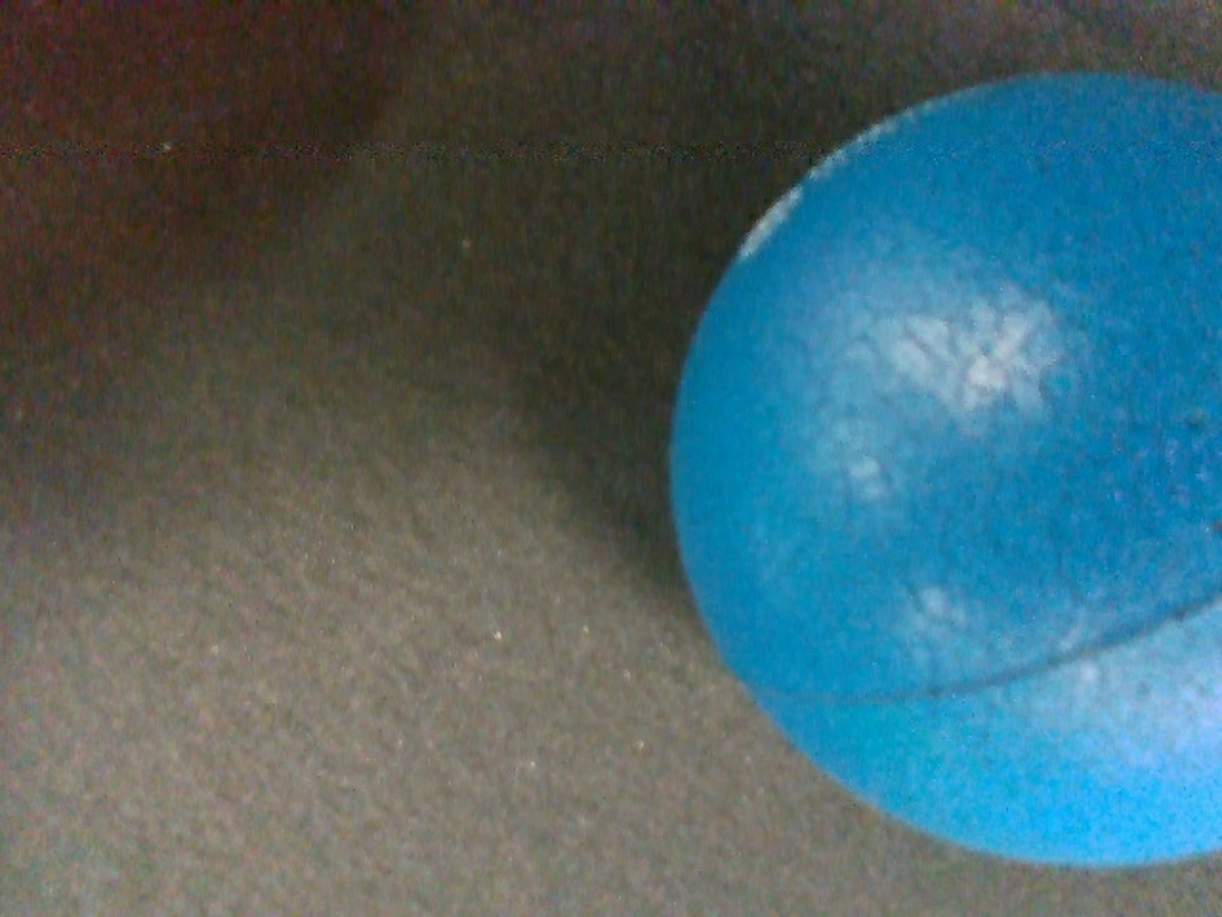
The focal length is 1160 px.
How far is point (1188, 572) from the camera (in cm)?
6.8
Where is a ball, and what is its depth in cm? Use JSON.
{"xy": [948, 430], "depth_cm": 7.2}
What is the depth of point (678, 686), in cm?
13.1
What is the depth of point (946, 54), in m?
0.130
